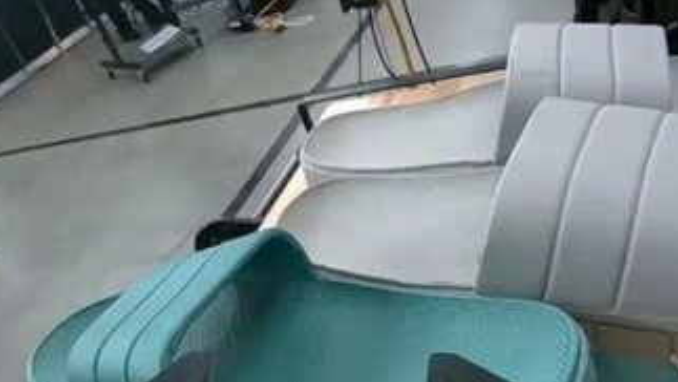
Which horizontal side of the robot's hand does the grey slide near (592, 64) occupy in the photo?
right
On screen, must the teal slide near (322, 343) move down or up to reach the grey slide near (592, 64)?
up
Getting the teal slide near (322, 343) to the grey slide near (592, 64) means moving it which way on screen, right or left?
right
